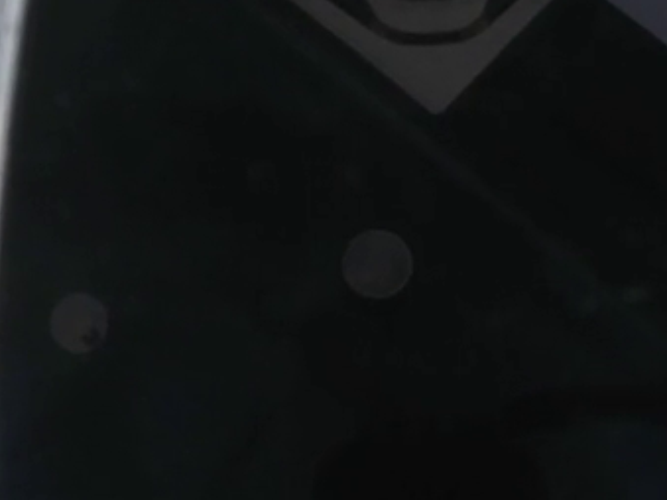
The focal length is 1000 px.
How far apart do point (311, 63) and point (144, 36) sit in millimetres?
17

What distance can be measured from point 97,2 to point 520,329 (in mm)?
54

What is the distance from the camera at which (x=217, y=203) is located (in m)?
0.094

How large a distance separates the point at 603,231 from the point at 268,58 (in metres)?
0.037

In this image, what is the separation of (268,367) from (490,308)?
20 mm

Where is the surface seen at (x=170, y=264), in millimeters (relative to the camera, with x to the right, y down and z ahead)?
(-15, 1, 93)

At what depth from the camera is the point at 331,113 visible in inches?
3.78

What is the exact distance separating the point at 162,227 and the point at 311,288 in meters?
0.016

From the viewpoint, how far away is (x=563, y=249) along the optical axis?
0.296 ft

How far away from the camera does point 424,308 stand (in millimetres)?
89

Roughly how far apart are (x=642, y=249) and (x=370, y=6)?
3.6 cm

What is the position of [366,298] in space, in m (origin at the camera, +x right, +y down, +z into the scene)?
(0.003, 0.004, 0.090)

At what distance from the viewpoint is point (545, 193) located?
0.092 meters

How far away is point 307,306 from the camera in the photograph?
9.0cm

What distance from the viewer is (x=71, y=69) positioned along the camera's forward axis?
0.101m

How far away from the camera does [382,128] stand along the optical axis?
0.095 metres

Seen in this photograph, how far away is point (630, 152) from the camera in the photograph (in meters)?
0.092

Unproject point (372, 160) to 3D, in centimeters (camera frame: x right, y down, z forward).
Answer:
(0.4, -0.8, 9.4)
